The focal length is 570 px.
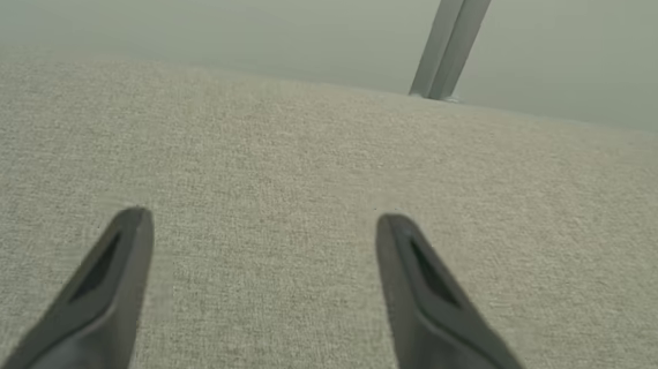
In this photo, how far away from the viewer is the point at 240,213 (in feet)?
0.949

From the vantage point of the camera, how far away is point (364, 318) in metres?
0.254

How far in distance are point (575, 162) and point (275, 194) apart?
9.26 inches

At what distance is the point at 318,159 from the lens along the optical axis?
1.156ft

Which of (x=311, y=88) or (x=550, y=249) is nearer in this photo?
(x=550, y=249)

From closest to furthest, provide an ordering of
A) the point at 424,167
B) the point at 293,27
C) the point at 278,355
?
the point at 278,355
the point at 424,167
the point at 293,27

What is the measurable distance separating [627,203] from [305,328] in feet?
0.844

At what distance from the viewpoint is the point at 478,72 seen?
0.777m

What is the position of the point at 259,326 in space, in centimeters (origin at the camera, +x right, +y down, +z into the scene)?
(-3.0, 6.0, 23.5)

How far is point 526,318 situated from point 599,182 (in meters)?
0.172

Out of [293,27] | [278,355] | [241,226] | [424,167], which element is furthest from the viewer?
[293,27]

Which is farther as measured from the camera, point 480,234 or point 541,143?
point 541,143

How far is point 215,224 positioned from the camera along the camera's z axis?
0.913ft

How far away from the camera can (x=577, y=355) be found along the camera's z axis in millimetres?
268

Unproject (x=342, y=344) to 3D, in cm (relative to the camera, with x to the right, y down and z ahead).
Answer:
(0.5, 6.7, 23.9)

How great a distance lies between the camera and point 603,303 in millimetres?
302

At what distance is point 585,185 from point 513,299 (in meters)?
0.152

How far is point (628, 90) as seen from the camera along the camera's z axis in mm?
825

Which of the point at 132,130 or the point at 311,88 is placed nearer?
the point at 132,130

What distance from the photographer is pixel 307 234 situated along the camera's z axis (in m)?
0.290

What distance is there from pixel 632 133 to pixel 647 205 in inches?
5.32

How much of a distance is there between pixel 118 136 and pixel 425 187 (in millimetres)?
185

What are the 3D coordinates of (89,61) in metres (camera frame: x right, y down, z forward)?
(-0.179, -0.092, 0.406)
